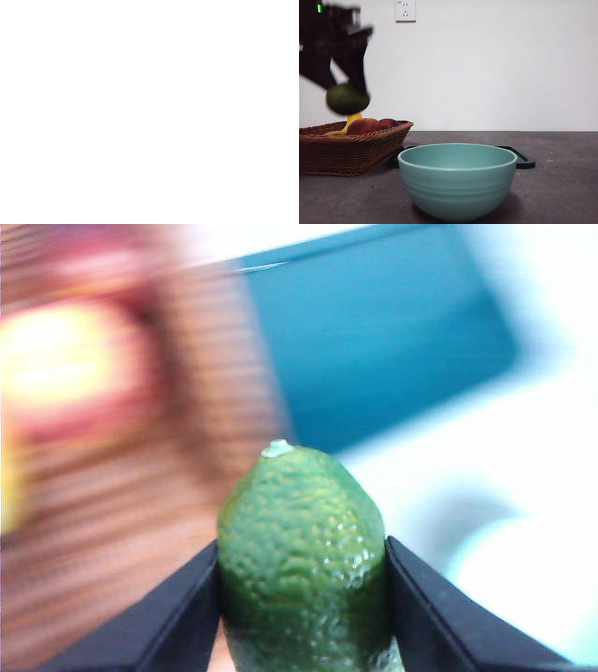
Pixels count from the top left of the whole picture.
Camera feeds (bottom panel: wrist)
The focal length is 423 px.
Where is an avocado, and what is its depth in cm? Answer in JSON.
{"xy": [301, 561], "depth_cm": 9.4}
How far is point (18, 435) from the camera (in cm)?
22.4
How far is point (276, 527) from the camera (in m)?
0.098
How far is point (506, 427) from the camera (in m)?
0.332
